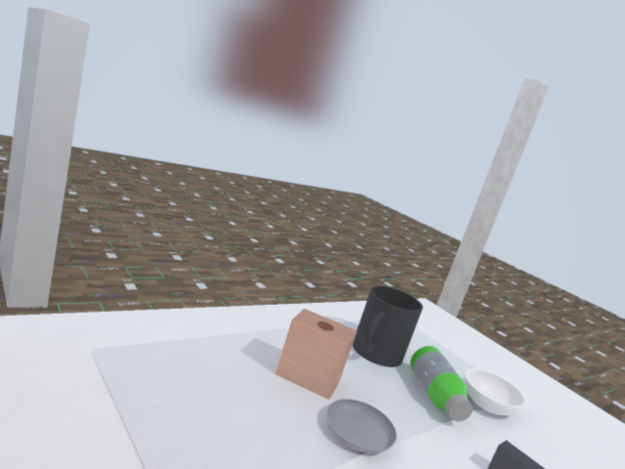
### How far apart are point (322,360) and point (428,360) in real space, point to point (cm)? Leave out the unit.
17.3

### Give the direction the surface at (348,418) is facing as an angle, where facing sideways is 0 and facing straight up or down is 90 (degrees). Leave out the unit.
90

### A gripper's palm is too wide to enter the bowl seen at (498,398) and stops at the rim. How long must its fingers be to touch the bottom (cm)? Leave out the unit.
2.3

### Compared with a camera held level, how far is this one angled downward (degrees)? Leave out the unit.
15

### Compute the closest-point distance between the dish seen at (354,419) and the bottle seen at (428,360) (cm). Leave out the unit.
8.7

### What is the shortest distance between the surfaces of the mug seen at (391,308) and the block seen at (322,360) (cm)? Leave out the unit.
5.5

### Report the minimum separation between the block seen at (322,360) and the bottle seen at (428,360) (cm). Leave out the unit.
11.5

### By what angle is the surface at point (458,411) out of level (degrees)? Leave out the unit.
90

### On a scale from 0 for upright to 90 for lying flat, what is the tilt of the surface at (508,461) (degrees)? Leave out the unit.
1

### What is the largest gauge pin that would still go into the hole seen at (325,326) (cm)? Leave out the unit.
2.2

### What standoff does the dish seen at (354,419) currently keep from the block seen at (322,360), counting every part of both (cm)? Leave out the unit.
1.5

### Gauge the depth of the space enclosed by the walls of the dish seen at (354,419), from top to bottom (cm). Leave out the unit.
0.9

